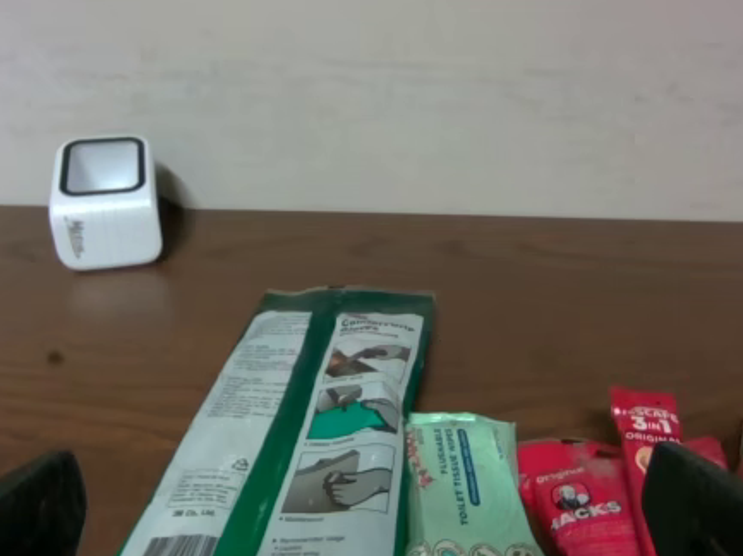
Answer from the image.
Input: Could you tell me the side and height adjustment to line the gripper up with the package at pixel (266, 529)? Use meters. Leave out the unit. Use signs: + is right and up.
Output: [-0.041, -0.129]
Input: What's the remaining forward stroke to the package at pixel (266, 529)? Use meters. Leave out the unit.
Output: 0.112
